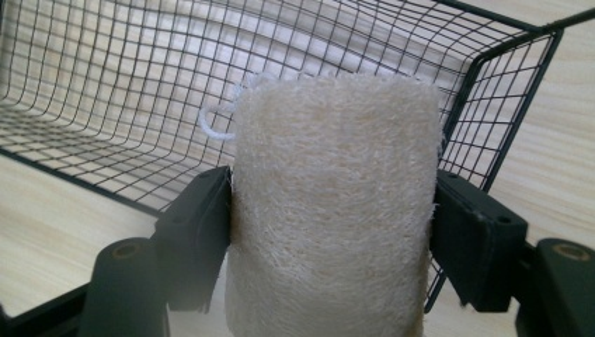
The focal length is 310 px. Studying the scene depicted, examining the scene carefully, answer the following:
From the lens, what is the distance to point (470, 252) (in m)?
0.072

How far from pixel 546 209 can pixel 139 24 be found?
1.055 feet

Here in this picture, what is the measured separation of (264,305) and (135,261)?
3.4cm

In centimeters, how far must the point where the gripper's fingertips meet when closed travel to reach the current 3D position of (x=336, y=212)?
4.1

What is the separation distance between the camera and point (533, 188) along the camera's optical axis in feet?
0.668

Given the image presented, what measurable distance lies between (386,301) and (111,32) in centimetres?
27.0

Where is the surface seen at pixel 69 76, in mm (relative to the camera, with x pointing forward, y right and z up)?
(247, -186, 76)

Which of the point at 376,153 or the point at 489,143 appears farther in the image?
the point at 489,143

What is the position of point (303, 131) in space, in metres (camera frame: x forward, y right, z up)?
(0.068, 0.002, 0.008)

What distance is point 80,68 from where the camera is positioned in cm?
24.4

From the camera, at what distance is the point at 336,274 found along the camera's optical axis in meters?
0.073

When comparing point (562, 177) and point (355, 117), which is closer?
point (355, 117)

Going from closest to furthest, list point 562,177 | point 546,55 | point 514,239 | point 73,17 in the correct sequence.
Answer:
point 514,239
point 546,55
point 562,177
point 73,17

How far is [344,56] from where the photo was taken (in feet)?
0.688

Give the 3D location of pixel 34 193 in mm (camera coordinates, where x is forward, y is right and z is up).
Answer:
(270, -234, -21)

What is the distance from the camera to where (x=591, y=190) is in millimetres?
198

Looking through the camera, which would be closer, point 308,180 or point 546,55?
point 308,180

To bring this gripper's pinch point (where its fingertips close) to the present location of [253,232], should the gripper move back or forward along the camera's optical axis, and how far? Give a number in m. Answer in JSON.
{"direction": "back", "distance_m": 0.033}

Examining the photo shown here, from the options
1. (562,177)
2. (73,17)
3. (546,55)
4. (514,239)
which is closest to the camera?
(514,239)

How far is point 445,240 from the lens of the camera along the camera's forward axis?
0.269 feet

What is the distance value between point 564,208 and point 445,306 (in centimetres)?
10.5

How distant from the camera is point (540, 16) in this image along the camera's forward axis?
0.188 metres

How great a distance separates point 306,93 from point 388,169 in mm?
25

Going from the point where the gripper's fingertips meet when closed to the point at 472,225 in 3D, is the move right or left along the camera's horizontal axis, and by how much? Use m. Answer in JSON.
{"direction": "right", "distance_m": 0.032}

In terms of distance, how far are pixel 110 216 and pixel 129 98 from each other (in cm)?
10.2

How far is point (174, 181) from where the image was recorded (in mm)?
245

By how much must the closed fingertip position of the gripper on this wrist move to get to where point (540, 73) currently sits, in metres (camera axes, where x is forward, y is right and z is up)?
(0.015, 0.094, 0.048)
